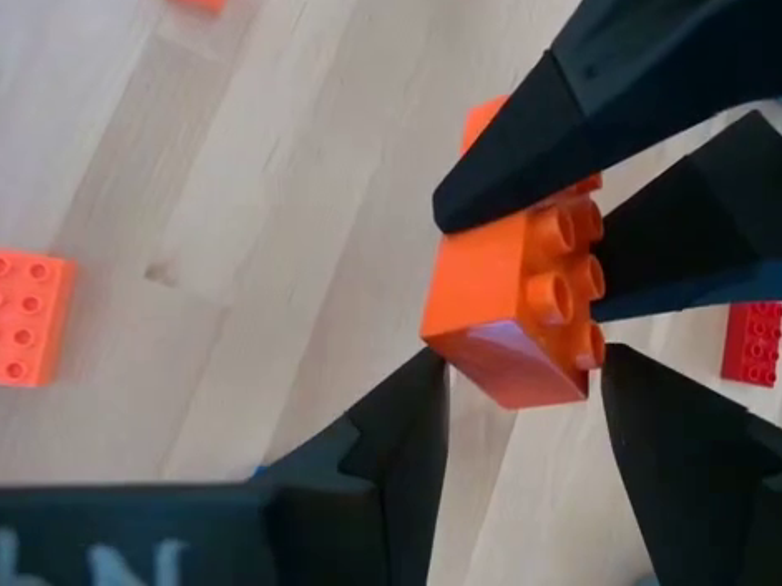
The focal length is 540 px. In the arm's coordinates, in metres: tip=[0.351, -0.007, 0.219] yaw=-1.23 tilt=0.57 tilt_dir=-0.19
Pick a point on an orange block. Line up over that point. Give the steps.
Orange block: pixel (25, 281)
Going straight down, the gripper lands at: (518, 378)
Gap right in the image ~ -0.169 m
Gap up in the image ~ 0.040 m
Image right, in the arm's axes = (cos(yaw), sin(yaw)) = (cos(-1.23), sin(-1.23)) = (0.334, -0.942)
Image up, in the arm's axes = (-sin(yaw), cos(yaw)) = (0.942, 0.334)
Move = gap right * image right + gap up * image up = -0.169 * (0.334, -0.942) + 0.040 * (0.942, 0.334) = (-0.019, 0.173) m
Goal = tip + move = (0.351, -0.007) + (-0.019, 0.173) = (0.332, 0.166) m
Distance to move = sqrt((-0.019)**2 + 0.173**2) = 0.174 m
Already lined up (within 0.02 m)? 0.174 >= 0.02, so no
